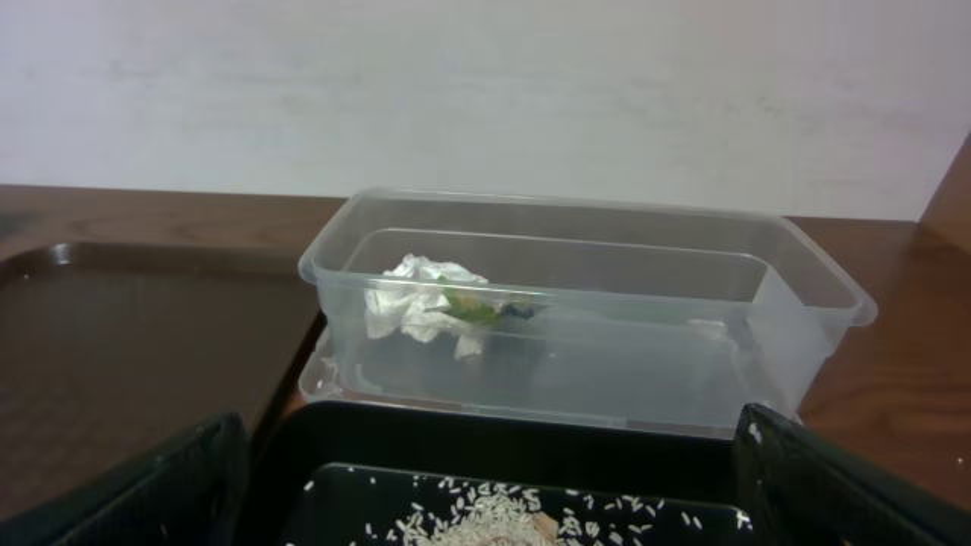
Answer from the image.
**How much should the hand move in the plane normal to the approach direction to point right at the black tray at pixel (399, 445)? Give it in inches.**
It's 1.8 in to the left and 5.1 in down in the gripper's frame.

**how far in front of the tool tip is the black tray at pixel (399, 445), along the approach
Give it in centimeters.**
I'd say 13.5 cm.

